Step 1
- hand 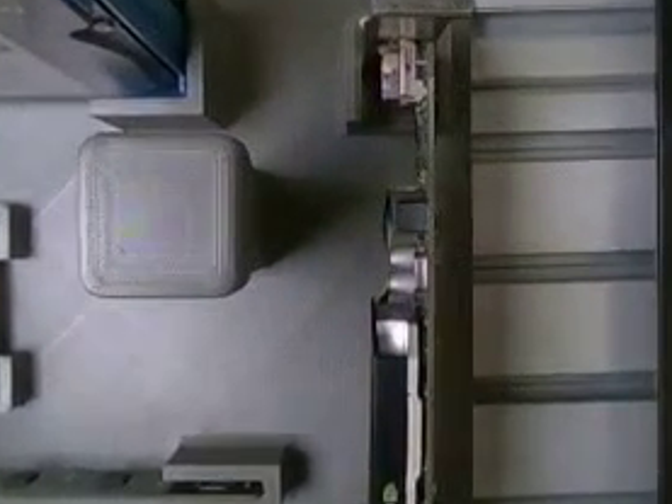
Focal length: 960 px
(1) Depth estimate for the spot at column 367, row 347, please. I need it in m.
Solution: 0.306m
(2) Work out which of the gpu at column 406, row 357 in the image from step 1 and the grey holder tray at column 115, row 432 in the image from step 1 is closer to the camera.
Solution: the gpu
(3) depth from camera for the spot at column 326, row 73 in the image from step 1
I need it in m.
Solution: 0.304m
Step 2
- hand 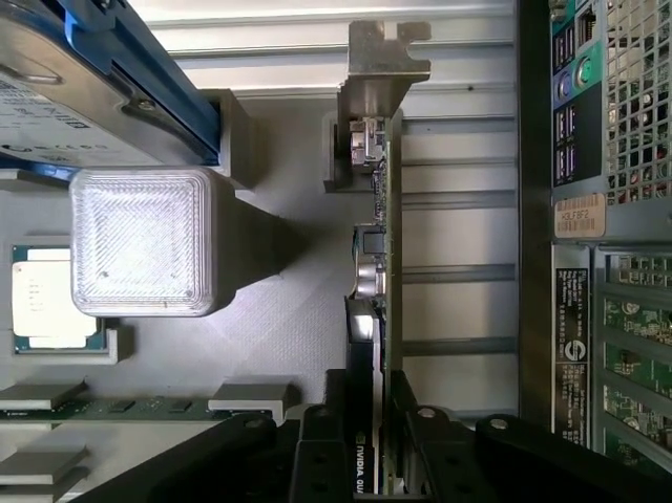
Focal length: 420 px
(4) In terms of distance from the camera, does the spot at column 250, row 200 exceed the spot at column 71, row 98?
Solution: yes
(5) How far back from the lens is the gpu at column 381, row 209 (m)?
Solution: 0.154m
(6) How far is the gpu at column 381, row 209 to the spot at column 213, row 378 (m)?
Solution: 0.131m
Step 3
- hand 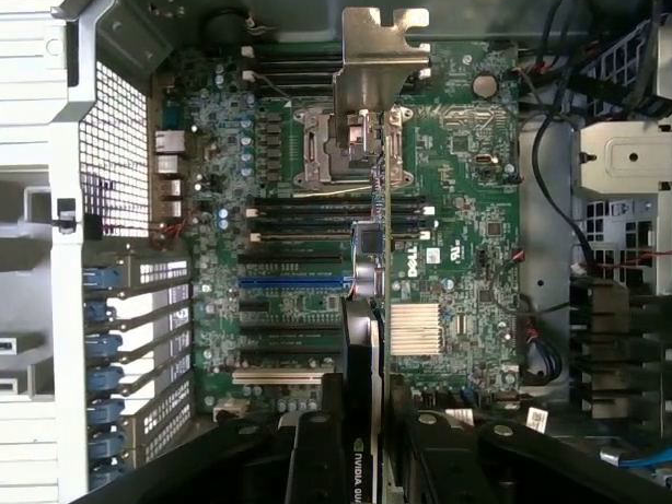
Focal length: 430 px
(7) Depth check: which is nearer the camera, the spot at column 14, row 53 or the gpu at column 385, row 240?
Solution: the gpu at column 385, row 240
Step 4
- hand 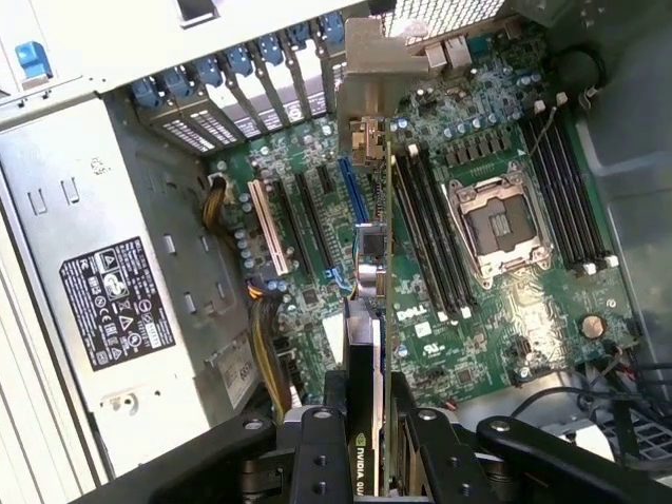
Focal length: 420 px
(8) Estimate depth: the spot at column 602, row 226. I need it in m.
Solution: 0.368m
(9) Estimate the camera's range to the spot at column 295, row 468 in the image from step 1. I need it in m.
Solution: 0.308m
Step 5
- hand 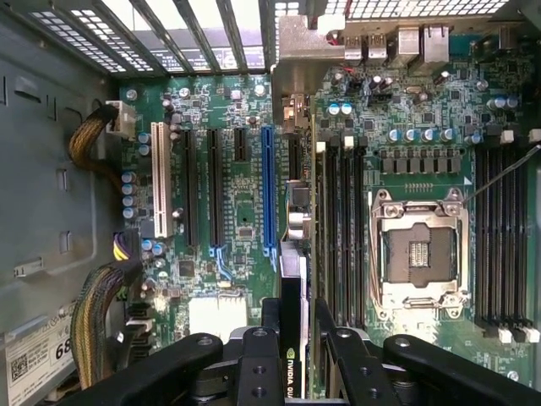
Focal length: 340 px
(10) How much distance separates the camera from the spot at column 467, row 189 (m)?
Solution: 0.256m
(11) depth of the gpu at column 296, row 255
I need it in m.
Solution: 0.153m
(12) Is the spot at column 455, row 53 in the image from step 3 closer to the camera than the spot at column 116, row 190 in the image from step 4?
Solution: no
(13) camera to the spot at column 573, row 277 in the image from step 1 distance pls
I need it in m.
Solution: 0.309m
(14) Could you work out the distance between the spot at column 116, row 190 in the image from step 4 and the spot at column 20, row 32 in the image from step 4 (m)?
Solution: 0.293m
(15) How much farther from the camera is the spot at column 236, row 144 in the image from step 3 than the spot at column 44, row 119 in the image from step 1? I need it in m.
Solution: 0.066m
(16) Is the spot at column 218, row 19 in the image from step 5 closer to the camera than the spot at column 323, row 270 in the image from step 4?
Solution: yes
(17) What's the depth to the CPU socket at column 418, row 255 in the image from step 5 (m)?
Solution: 0.257m
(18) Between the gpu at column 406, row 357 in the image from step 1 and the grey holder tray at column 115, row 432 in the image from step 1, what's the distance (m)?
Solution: 0.122m
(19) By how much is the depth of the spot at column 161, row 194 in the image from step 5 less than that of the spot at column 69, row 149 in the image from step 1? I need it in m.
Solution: 0.059m
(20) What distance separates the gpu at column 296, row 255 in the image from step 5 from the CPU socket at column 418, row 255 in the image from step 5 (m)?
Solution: 0.146m
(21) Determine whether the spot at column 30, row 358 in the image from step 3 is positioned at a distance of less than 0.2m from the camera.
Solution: no
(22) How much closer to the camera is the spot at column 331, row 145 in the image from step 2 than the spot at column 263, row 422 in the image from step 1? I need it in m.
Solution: 0.111m
